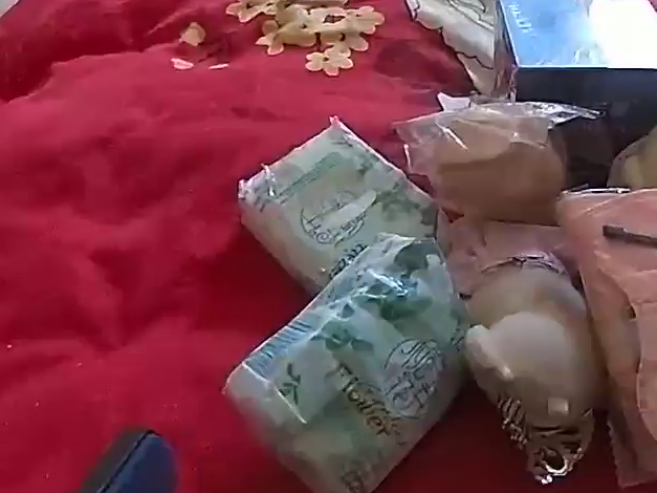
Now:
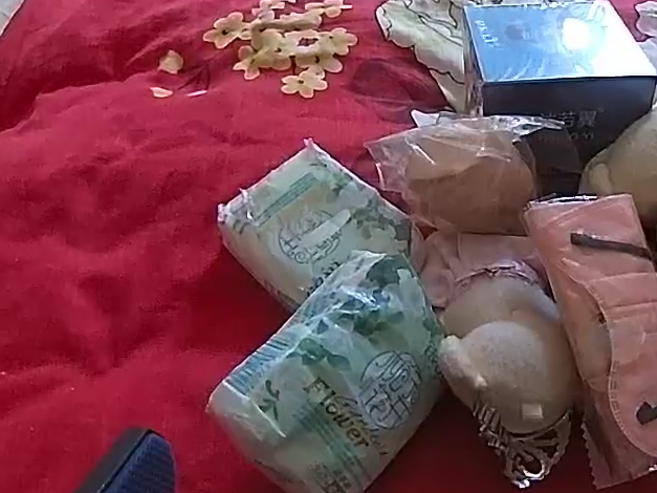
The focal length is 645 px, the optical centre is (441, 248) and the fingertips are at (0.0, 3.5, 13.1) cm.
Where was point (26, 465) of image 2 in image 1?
[30, 442]
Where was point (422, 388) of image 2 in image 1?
[446, 377]
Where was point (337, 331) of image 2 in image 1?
[363, 316]
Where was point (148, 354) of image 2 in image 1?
[161, 331]
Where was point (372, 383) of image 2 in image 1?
[396, 371]
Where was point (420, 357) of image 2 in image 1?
[446, 345]
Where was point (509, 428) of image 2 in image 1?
[534, 422]
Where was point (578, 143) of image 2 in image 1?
[611, 134]
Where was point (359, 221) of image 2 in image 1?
[385, 204]
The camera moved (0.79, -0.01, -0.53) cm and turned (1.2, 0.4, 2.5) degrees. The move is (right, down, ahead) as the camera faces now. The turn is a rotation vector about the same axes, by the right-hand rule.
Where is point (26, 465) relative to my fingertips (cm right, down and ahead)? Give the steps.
Same point in image 1: (30, 442)
Lens distortion: too large to triangulate
Depth ~ 18.8 cm
Right of the camera ~ -15.0 cm
Down from the camera ~ 7.8 cm
Offset = (right, down, depth) - fingertips = (-15.0, 7.8, 18.8) - (0.0, 3.5, 13.1) = (-15.0, 4.3, 5.7) cm
Is that point where the fingertips would close? no
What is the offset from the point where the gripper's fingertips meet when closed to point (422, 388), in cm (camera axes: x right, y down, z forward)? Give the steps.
Same point in image 1: (446, 377)
Lens distortion: small
Corrected for the turn = (446, 377) rotated by (-1.2, -0.4, -2.5) degrees = (447, 391)
Disparity in x = 447 - 422 = 25 px
Pixels from centre = 447 - 441 = 6 px
Depth = (focal length * move right - pixels from centre * move ahead) / disparity = (645 * 0.79 - 6 * (-0.53)) / 25 = (509.55 - (-3.18)) / 25 = 512.73 / 25 = 20.5 cm
Right of the camera = (x - centre x) * depth / focal length = (422 - 441) * 20.5 / 645 = -0.6 cm
Down from the camera = (y - centre y) * depth / focal length = (388 - 248) * 20.5 / 645 = 4.4 cm
Offset = (right, down, depth) - fingertips = (-0.6, 4.4, 20.5) - (0.0, 3.5, 13.1) = (-0.6, 0.9, 7.4) cm
Is that point where the fingertips would close? no
